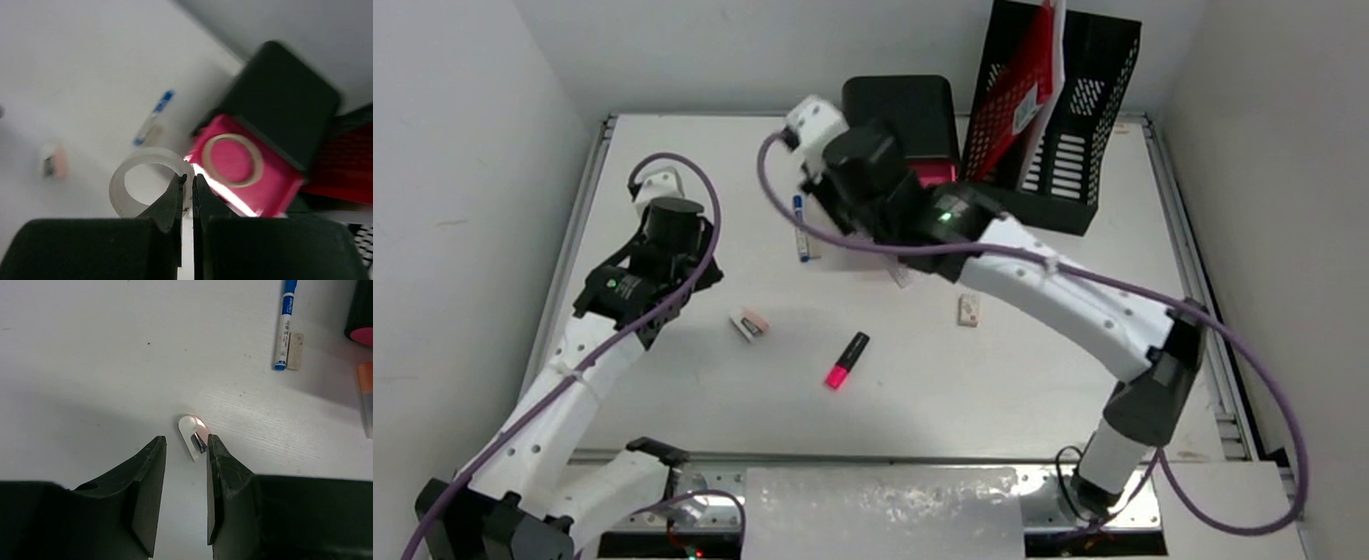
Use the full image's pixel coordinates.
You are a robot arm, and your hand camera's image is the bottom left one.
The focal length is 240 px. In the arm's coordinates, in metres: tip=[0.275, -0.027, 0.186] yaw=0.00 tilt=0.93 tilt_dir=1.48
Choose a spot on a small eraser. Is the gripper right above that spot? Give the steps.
Small eraser: at (295, 350)
Spot straight below the gripper: (172, 430)
Error right in the image ≈ 0.178 m
Error up in the image ≈ 0.114 m
Image right, in the arm's axes = (cos(yaw), sin(yaw)) = (cos(0.00), sin(0.00)) = (1.000, 0.000)
Image up, in the arm's axes = (-sin(yaw), cos(yaw)) = (0.000, 1.000)
Move = error right · image right + error up · image up = 0.178 · (1.000, 0.000) + 0.114 · (0.000, 1.000) = (0.178, 0.114) m
Goal = tip + move = (0.275, -0.027) + (0.178, 0.114) = (0.453, 0.087) m
Distance to move = √(0.178² + 0.114²) = 0.211 m
Lined up (within 0.02 m)? 0.211 ≥ 0.02, so no
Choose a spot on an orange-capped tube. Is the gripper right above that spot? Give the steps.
Orange-capped tube: at (370, 398)
Spot straight below the gripper: (172, 430)
Error right in the image ≈ 0.297 m
Error up in the image ≈ 0.045 m
Image right, in the arm's axes = (cos(yaw), sin(yaw)) = (cos(0.00), sin(0.00)) = (1.000, 0.000)
Image up, in the arm's axes = (-sin(yaw), cos(yaw)) = (0.000, 1.000)
Move = error right · image right + error up · image up = 0.297 · (1.000, 0.000) + 0.045 · (0.000, 1.000) = (0.297, 0.045) m
Goal = tip + move = (0.275, -0.027) + (0.297, 0.045) = (0.572, 0.018) m
Distance to move = √(0.297² + 0.045²) = 0.300 m
Lined up (within 0.02 m)? 0.300 ≥ 0.02, so no
